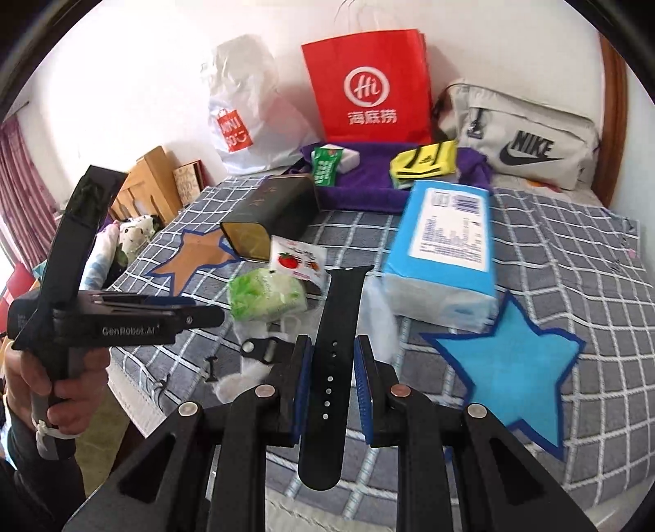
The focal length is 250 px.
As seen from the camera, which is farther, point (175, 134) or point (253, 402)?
point (175, 134)

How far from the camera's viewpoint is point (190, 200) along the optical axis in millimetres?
854

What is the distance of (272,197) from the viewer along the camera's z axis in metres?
0.295

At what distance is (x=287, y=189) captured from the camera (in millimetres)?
302

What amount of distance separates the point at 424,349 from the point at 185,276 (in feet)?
1.065

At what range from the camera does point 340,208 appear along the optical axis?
356 millimetres

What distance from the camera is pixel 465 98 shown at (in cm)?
33.0

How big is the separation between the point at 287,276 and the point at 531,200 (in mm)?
391

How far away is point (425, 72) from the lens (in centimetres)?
32.1

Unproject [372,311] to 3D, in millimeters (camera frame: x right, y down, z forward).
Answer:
(32, 27, 201)

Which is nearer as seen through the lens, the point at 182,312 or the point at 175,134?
the point at 182,312

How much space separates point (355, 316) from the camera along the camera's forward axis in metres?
0.131

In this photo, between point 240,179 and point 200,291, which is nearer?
point 200,291

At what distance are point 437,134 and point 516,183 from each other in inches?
7.25

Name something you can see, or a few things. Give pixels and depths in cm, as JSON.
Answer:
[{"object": "purple towel", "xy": [364, 180], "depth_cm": 39.9}, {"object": "big blue tissue pack", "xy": [446, 242], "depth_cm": 19.2}, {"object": "black watch strap", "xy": [337, 310], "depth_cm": 13.3}, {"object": "green-white pack", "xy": [329, 162], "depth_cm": 41.8}, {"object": "blue star", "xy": [516, 364], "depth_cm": 15.7}]

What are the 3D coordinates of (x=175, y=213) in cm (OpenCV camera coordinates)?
(-65.3, -26.9, 87.3)

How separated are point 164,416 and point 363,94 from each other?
0.574 m

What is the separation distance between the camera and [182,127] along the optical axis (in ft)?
2.221
